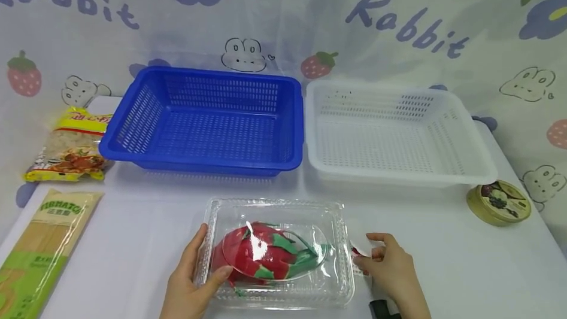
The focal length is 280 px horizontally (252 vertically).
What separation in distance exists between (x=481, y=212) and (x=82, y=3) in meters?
0.86

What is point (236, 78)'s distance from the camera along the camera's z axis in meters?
0.61

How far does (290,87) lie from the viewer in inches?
23.55

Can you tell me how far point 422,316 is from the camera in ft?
1.23

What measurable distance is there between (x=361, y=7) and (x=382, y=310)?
550 millimetres

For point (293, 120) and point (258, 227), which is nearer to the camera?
point (258, 227)

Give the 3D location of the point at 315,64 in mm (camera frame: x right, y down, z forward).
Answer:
(66, -220, 572)

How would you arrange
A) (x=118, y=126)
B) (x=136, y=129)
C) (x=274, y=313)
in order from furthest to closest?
1. (x=136, y=129)
2. (x=118, y=126)
3. (x=274, y=313)

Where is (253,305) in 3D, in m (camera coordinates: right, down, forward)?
(-0.046, 0.246, 0.428)

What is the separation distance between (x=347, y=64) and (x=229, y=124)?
0.30m

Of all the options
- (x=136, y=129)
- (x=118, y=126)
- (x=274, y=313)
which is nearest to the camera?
(x=274, y=313)

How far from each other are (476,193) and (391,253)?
0.866ft

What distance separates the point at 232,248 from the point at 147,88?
41.4cm

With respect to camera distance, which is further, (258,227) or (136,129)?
(136,129)

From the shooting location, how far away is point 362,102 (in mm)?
660

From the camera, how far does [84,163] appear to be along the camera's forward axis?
1.630 feet

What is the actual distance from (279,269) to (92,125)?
1.502 feet

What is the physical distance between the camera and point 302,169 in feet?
1.95

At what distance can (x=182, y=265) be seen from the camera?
362mm

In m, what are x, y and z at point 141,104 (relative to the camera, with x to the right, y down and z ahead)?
(-0.292, -0.126, 0.562)

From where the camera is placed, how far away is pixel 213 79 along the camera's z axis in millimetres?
610

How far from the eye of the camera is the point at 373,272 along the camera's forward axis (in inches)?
17.49

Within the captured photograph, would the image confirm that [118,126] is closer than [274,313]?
No
